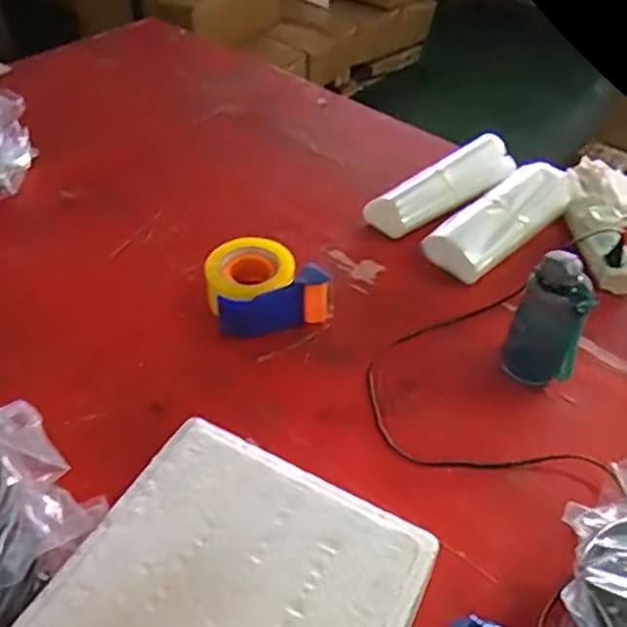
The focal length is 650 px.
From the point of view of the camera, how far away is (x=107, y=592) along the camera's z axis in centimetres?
53.9

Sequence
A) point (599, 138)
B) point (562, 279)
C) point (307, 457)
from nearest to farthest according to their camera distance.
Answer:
point (562, 279)
point (307, 457)
point (599, 138)

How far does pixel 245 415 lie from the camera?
0.780 m

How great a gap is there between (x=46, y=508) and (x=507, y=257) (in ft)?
2.149

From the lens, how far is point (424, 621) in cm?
59.4

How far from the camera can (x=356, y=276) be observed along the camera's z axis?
89.5 centimetres

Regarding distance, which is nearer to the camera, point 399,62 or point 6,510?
point 6,510

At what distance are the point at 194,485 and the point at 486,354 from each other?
37.5cm

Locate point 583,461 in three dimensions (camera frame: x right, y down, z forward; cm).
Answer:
(29.5, 16.2, 71.0)

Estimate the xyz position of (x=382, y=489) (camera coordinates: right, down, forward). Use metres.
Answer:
(0.075, 0.191, 0.707)

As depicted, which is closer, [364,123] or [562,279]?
[562,279]

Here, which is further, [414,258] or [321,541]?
[414,258]

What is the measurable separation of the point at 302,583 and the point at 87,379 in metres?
0.343

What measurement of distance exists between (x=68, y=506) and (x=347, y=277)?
463 mm

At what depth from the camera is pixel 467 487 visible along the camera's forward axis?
0.683 m

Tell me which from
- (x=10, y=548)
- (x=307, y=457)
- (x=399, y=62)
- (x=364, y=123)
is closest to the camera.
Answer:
(x=10, y=548)

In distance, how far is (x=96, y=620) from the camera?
1.699 ft

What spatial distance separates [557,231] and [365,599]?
0.631 metres

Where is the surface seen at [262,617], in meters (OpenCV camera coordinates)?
(-0.042, 0.252, 0.537)

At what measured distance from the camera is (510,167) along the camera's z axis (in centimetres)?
100.7

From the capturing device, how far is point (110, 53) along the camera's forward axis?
1.172 m

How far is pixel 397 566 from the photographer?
1.838 ft

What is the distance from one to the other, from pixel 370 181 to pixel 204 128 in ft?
0.953
